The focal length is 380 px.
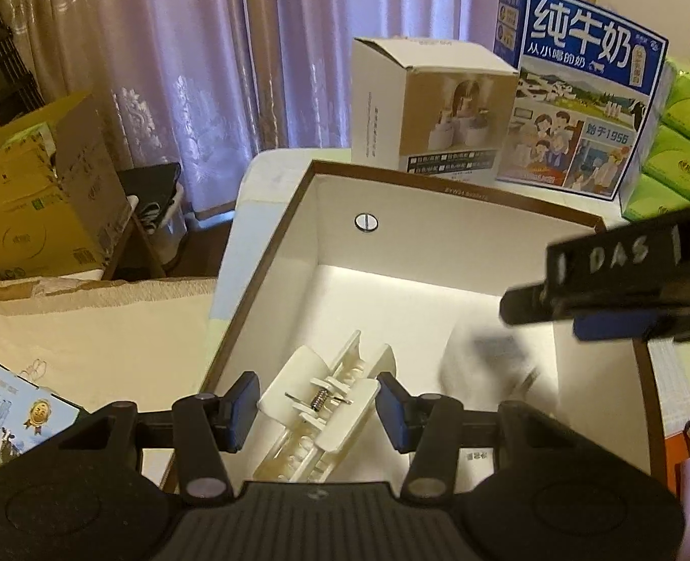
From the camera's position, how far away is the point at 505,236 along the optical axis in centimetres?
29.4

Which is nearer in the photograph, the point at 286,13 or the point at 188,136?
the point at 286,13

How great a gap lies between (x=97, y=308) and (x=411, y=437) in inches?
30.83

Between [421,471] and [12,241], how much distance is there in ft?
3.48

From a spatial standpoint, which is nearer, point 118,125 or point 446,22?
point 446,22

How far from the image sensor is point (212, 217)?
1.58 metres

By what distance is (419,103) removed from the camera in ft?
1.00

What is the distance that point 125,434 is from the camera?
0.234 feet

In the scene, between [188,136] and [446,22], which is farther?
[188,136]

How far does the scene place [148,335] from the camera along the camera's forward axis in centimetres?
62.9

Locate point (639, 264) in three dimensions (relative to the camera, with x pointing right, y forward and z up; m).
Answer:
(0.080, 0.079, 0.005)

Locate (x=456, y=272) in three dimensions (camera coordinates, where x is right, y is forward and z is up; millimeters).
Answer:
(102, 336, 8)

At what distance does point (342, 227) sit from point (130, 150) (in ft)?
4.64

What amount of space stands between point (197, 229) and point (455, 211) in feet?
4.88

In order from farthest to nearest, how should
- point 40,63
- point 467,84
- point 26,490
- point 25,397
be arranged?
point 40,63, point 25,397, point 467,84, point 26,490

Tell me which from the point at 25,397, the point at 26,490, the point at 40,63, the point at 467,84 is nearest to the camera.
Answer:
the point at 26,490

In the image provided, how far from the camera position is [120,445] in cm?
6.7

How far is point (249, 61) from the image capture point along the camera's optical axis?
3.559ft

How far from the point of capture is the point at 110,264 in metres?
0.84

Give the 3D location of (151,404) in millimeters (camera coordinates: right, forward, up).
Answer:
(-317, 540, -205)

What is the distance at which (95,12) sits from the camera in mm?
845

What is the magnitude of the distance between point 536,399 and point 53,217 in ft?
3.13

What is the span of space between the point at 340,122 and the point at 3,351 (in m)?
1.30
